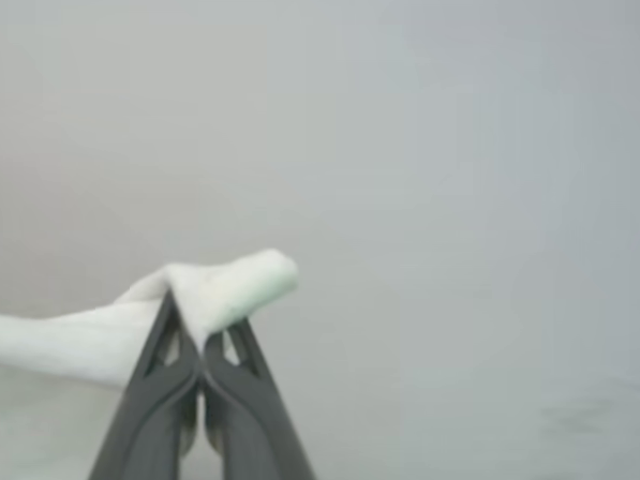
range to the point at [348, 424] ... 22.5in
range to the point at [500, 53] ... 17.5in
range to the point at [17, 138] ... 15.9in
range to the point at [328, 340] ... 20.6in
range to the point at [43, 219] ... 17.0in
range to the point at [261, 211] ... 18.2in
